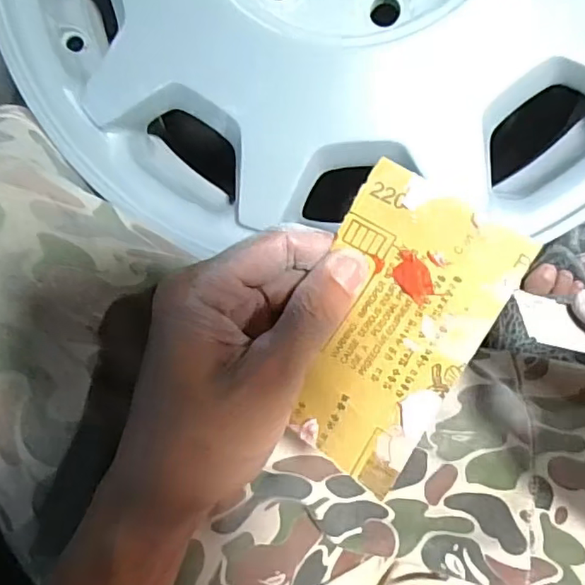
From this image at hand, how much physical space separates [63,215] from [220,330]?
0.300ft

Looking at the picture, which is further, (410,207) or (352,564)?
(352,564)

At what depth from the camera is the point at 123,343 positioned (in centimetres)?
25.6

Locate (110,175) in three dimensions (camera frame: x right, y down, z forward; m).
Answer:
(-0.106, -0.068, 0.330)

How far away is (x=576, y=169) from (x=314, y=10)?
0.592 ft

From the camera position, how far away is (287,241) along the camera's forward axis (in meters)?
0.228

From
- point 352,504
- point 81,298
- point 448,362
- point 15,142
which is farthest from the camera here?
point 352,504

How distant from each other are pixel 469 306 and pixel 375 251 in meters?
0.043

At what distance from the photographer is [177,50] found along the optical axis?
1.008 feet

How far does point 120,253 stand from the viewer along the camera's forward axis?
253mm

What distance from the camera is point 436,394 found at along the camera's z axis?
209 mm

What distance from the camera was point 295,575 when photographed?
318mm

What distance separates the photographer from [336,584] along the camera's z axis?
1.110 feet

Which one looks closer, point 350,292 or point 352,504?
point 350,292

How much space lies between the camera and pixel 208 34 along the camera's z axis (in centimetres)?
30.5

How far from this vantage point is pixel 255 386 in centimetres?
20.3

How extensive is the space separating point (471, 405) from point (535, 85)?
19.0 cm

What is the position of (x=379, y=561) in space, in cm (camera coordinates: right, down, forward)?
(5.3, 16.6, 34.9)

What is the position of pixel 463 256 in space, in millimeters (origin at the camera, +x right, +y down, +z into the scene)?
(68, -15, 225)

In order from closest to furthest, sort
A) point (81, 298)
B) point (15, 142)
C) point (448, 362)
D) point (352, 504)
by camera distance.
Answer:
point (448, 362) < point (81, 298) < point (15, 142) < point (352, 504)

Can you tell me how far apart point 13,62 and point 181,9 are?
4.19 inches

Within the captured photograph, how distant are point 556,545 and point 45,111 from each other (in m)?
0.380

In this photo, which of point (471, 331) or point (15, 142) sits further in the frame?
point (15, 142)
